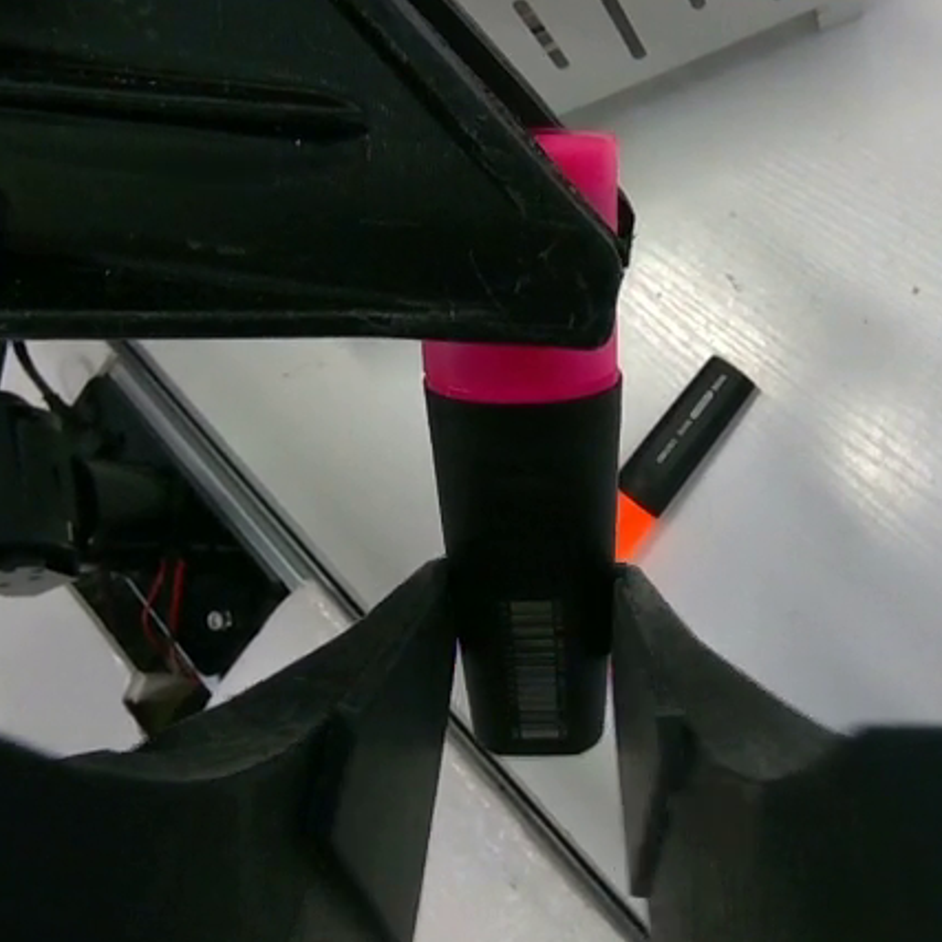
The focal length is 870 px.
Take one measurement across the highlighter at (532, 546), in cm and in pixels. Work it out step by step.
Actual size ≈ 2.6 cm
Edges: (446, 550), (613, 544)
Size in pixels = √((613 − 446)² + (550 − 544)²) = 167 px
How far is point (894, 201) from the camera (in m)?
0.365
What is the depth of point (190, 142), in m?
0.097
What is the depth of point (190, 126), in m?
0.096
